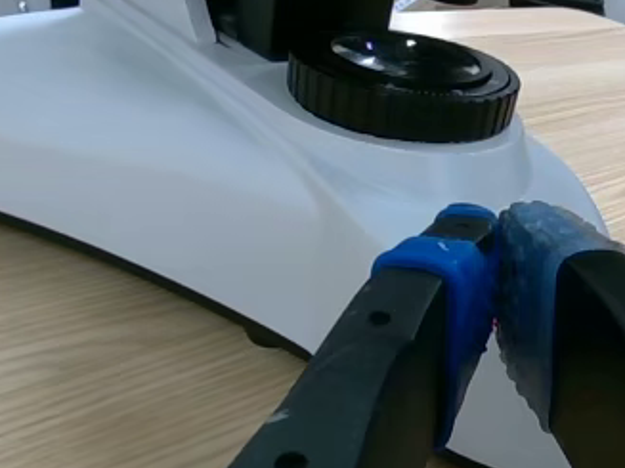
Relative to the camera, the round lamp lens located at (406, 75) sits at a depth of 0.191 meters.
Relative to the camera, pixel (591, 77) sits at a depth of 0.529 meters.
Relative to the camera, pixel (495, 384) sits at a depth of 0.169 meters.
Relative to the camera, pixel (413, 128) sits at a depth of 0.186 meters.
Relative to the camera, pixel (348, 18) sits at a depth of 0.234 meters.
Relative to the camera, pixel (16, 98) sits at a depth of 0.245 meters.
